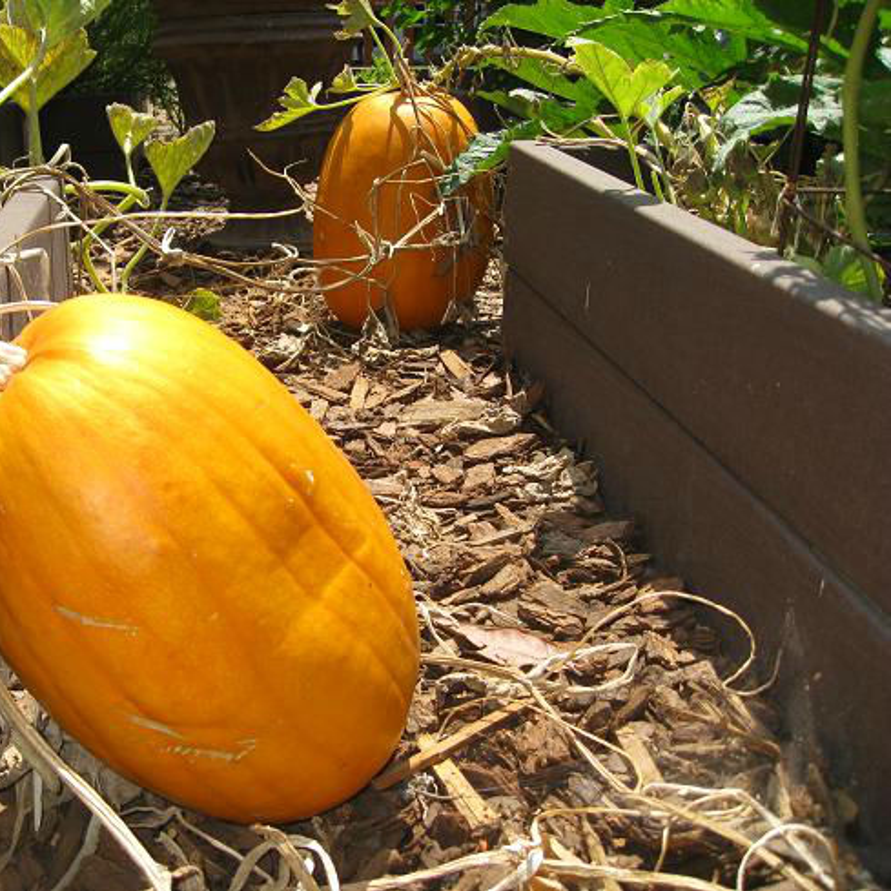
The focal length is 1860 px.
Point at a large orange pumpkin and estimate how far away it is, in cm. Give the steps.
Position in the image: (181, 562)
Edge pixels: (20, 336), (356, 788)
Span in pixels = √((356 - 20)² + (788 - 336)²) = 563 px
Actual span ≈ 38.2 cm
Depth = focal length · actual span / span in pixels = 1860 · 38.2 / 563 = 126.2 cm
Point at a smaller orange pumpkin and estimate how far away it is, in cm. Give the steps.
Position in the image: (398, 208)
Edge pixels: (399, 325), (401, 92)
Span in pixels = √((401 - 399)² + (325 - 92)²) = 233 px
Actual span ≈ 29.3 cm
Depth = focal length · actual span / span in pixels = 1860 · 29.3 / 233 = 233.9 cm
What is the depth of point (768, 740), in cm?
141.6
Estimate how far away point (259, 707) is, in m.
1.266
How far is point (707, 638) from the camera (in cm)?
155.2
